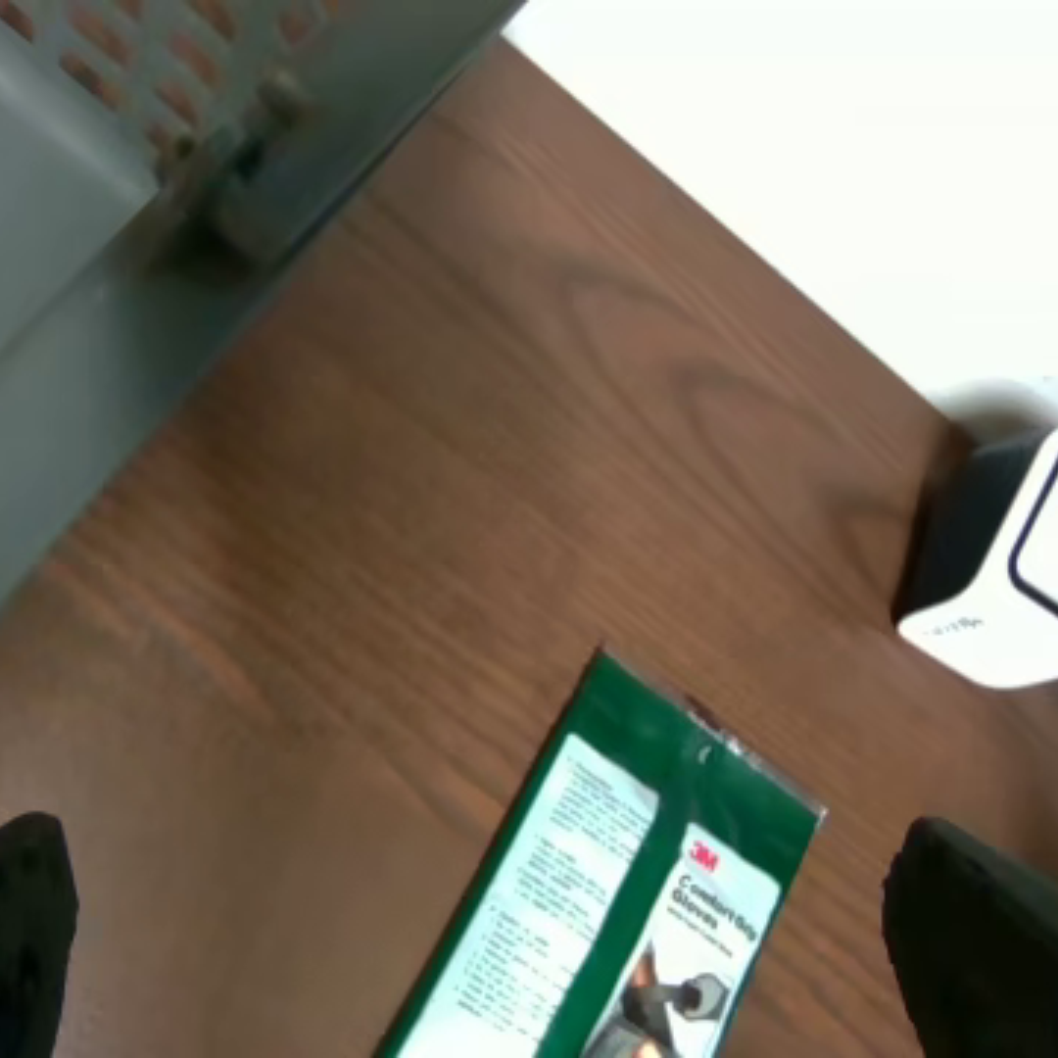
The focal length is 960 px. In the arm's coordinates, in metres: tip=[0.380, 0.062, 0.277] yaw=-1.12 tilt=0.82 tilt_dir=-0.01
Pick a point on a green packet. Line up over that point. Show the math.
Green packet: at (627, 894)
Going straight down, the gripper lands at: (133, 802)
Gap right in the picture ~ 0.201 m
Gap up in the picture ~ -0.037 m
Picture right, in the arm's axes = (cos(yaw), sin(yaw)) = (cos(-1.12), sin(-1.12)) = (0.436, -0.900)
Picture up, in the arm's axes = (-sin(yaw), cos(yaw)) = (0.900, 0.436)
Move = gap right * picture right + gap up * picture up = 0.201 * (0.436, -0.900) + (-0.037) * (0.900, 0.436) = (0.054, -0.197) m
Goal = tip + move = (0.380, 0.062) + (0.054, -0.197) = (0.434, -0.135) m
Distance to move = sqrt(0.054**2 + (-0.197)**2) = 0.204 m
Already lined up (within 0.02 m)? 0.204 >= 0.02, so no
